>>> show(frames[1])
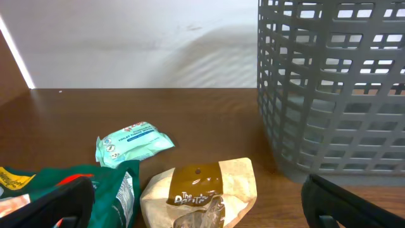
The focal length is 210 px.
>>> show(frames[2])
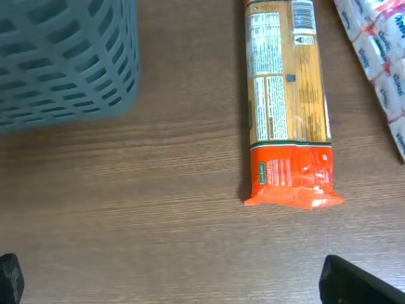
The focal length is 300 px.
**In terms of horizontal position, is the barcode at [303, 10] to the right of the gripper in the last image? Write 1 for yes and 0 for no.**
1

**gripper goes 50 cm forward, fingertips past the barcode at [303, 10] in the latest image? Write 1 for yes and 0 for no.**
1

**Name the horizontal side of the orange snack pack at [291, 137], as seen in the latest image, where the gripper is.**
left

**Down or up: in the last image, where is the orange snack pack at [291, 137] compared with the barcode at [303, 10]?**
down

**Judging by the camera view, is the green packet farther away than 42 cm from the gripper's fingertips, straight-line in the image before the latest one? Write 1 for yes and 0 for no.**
0

